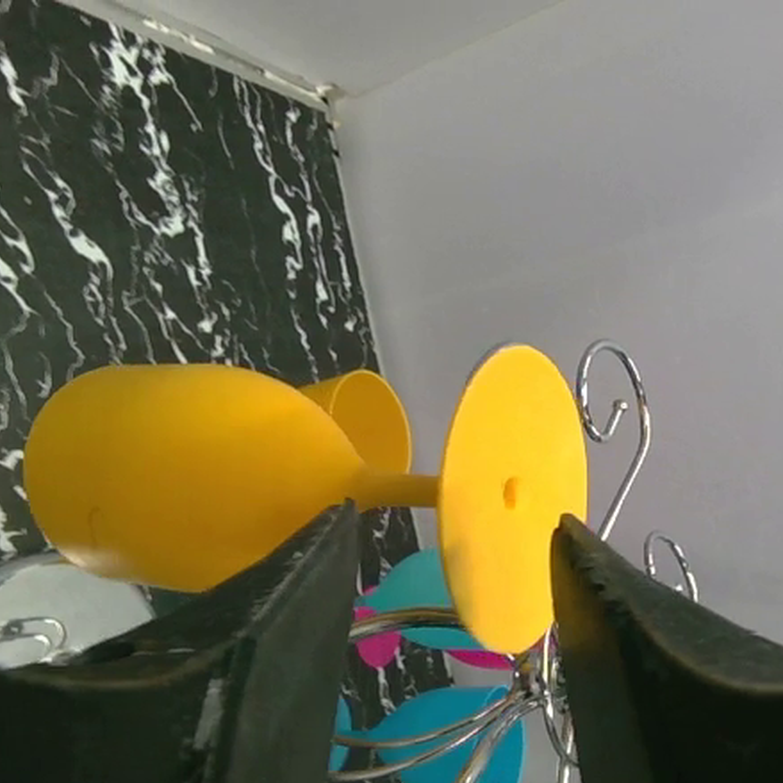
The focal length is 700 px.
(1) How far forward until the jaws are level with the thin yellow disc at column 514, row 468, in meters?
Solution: Estimated 0.023 m.
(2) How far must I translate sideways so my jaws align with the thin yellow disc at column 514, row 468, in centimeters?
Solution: About 1.5 cm to the right, I think.
